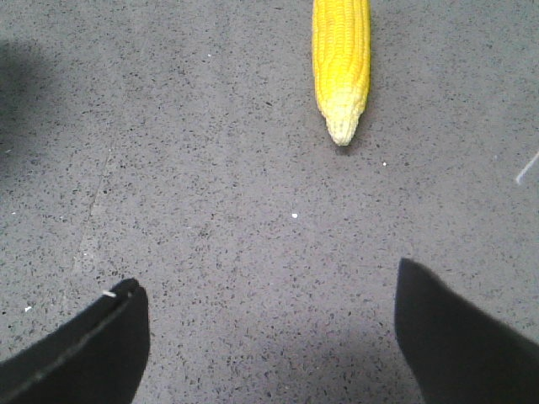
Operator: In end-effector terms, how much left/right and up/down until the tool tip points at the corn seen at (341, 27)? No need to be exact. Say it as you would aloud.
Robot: Fifty-seven millimetres right, seventy-eight millimetres up
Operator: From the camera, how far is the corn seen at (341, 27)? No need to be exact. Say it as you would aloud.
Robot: Three hundred forty-five millimetres
